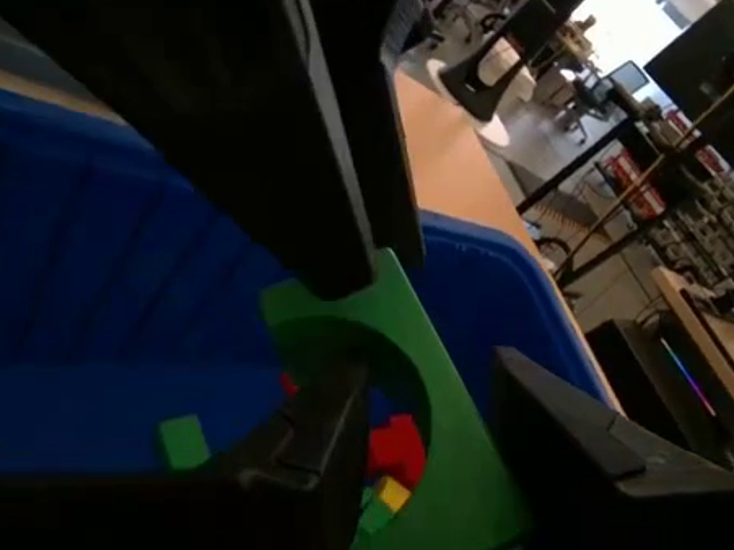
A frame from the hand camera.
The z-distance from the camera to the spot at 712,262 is 388 centimeters.
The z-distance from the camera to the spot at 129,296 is 32 centimeters.
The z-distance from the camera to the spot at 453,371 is 9 centimeters.
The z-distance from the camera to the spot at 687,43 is 212 centimeters.
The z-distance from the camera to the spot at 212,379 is 43 centimeters.
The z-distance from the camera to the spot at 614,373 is 168 centimeters.
